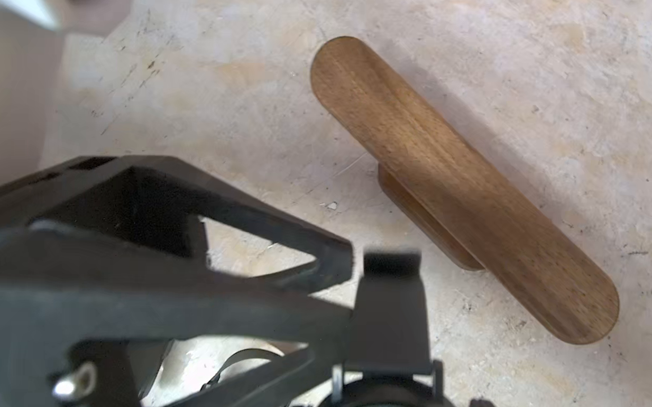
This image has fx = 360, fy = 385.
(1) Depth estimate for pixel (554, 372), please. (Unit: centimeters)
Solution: I'd estimate 25.9 centimeters.
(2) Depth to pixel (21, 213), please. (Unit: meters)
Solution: Around 0.094 meters.
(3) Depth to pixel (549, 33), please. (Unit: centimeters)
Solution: Looks like 32.7 centimeters.
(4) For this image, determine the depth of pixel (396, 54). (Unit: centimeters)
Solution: About 34.1 centimeters from the camera.
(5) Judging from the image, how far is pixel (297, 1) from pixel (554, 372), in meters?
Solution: Approximately 0.391 meters.
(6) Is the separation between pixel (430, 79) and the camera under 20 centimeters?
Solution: No
